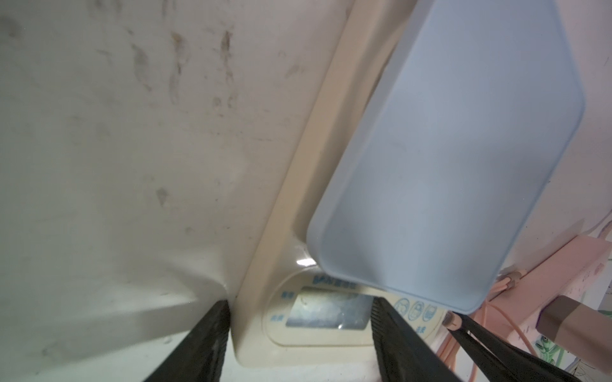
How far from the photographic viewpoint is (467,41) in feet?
0.24

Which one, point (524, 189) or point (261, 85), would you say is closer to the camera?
point (261, 85)

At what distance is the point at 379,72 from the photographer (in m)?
0.07

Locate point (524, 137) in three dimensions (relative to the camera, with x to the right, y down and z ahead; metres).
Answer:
(0.102, -0.022, 0.098)

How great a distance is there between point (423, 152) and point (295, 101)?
0.05 m

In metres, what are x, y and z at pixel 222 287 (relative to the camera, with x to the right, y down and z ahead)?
(-0.034, 0.039, 0.091)

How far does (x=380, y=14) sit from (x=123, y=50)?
3.06 inches

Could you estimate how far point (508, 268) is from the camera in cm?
21.6

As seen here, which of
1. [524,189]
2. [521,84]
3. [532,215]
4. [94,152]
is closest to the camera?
[94,152]

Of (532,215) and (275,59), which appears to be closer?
(275,59)

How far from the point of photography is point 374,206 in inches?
3.10

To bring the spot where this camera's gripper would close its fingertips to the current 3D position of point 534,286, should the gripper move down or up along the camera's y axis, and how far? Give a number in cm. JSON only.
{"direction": "down", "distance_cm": 4.5}

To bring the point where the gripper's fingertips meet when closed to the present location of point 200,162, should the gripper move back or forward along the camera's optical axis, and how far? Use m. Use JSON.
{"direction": "back", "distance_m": 0.021}

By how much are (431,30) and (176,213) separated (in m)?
0.10

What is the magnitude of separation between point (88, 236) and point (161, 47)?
0.06 m

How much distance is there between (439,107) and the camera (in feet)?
0.25

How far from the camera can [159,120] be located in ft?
0.22

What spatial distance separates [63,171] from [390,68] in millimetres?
102

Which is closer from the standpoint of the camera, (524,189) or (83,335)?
(83,335)

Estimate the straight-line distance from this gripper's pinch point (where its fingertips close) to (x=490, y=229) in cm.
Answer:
10.1

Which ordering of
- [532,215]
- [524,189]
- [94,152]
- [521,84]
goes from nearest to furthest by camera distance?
[94,152] < [521,84] < [524,189] < [532,215]

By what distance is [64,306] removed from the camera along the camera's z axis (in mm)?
70

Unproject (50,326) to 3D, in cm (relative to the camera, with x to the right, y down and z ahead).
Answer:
(-8.3, 4.3, 7.0)

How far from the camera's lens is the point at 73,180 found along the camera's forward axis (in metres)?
0.06

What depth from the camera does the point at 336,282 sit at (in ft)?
0.30

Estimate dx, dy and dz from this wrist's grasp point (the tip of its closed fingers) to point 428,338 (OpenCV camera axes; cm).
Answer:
(7.9, 3.7, 3.8)
